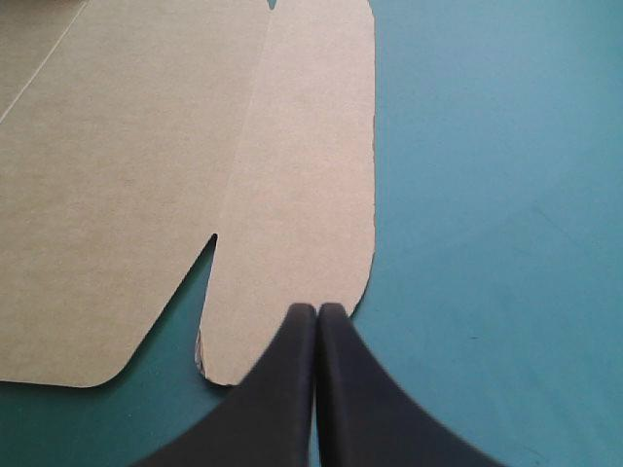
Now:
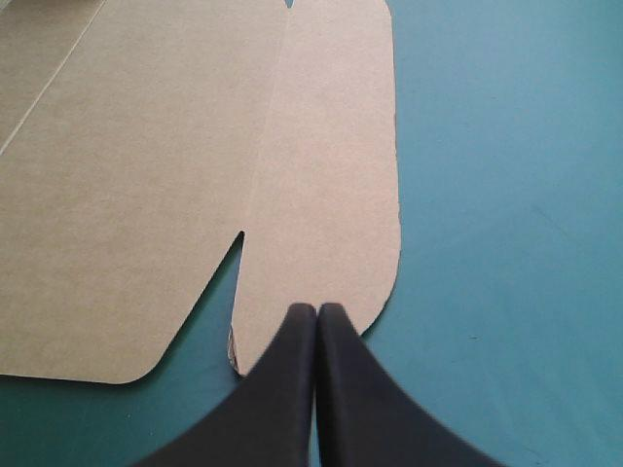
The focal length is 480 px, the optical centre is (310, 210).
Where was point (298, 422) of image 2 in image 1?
on the gripper
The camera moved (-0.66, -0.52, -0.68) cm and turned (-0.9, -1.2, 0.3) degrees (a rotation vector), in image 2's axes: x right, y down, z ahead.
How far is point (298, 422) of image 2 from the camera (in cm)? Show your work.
Same point in image 1: it moves with the camera, so can't triangulate
Depth: about 7.0 cm
